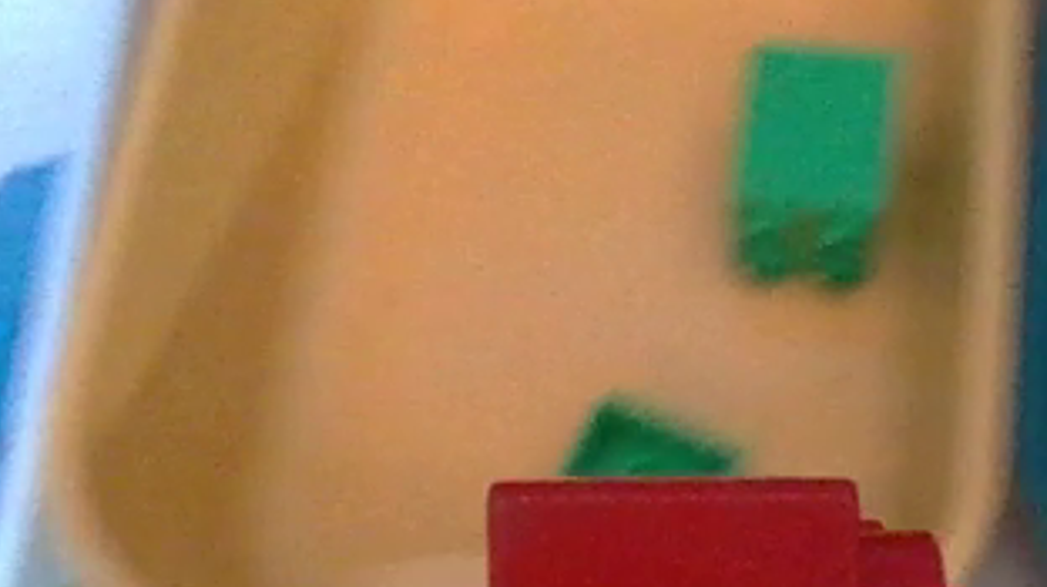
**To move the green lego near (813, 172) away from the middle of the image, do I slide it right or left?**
right

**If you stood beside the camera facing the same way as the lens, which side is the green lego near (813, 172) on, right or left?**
right

